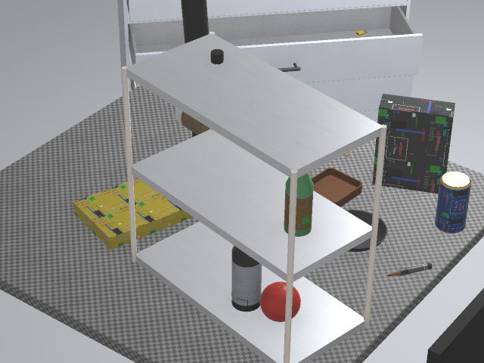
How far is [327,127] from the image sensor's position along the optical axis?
6.944 ft

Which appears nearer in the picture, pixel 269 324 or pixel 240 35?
pixel 269 324

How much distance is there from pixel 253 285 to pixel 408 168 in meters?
0.567

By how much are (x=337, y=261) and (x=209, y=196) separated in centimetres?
37.0

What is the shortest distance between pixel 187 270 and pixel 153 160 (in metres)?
0.241

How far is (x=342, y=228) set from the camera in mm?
2243

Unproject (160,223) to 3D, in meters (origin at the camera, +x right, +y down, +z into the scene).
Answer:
(-0.175, 0.090, 2.622)

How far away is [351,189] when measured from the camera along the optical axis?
2761 millimetres

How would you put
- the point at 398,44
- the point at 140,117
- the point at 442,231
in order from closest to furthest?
the point at 442,231, the point at 140,117, the point at 398,44

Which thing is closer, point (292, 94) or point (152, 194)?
point (292, 94)

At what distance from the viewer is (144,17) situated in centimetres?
354.8

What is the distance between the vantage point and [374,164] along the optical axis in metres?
2.751

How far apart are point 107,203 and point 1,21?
2.365 m

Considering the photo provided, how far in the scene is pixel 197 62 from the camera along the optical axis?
2304 millimetres

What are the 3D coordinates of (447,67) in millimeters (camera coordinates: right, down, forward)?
(764, -424, 4546)

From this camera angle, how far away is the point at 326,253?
2.181m

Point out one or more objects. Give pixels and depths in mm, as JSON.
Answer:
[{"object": "bottle", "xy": [245, 281], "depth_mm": 2343}, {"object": "tray", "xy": [336, 186], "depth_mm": 2770}]

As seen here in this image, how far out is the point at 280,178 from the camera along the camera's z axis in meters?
2.378
